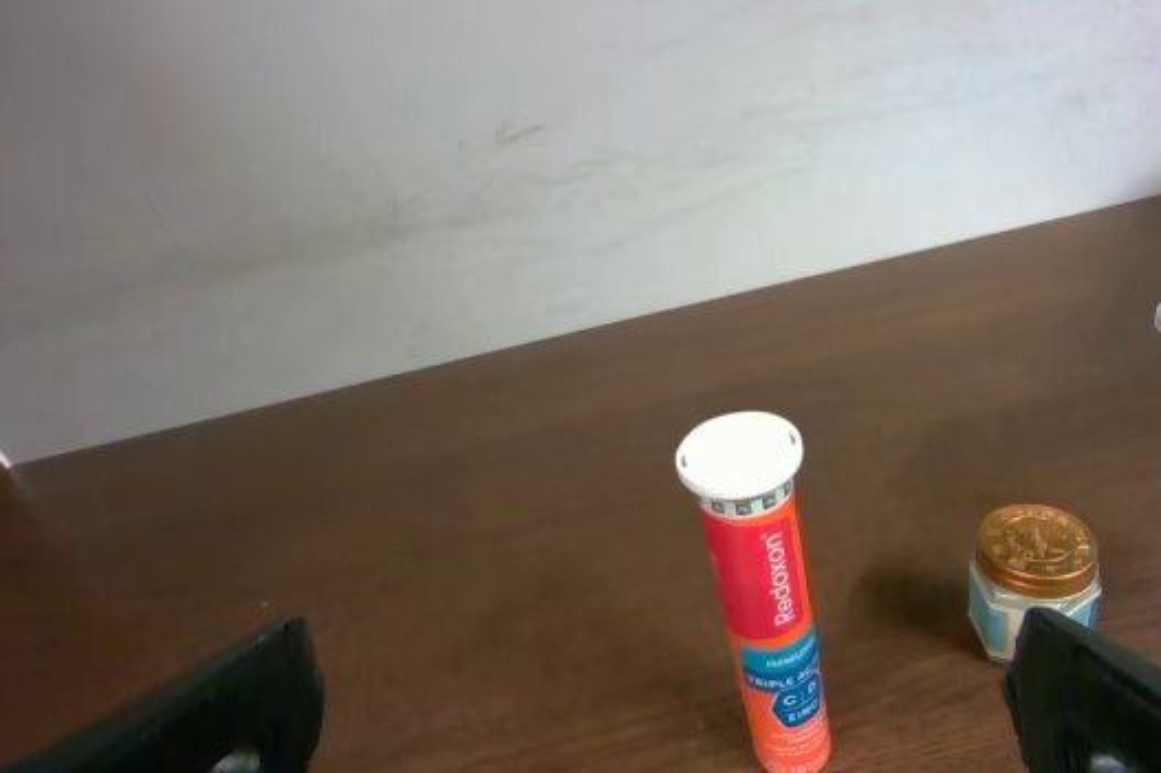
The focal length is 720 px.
Which of the small gold-lidded jar and the white cap is the camera farther from? The small gold-lidded jar.
Set the gripper width for the white cap: how wide is it? Roughly is fine. 32 millimetres.
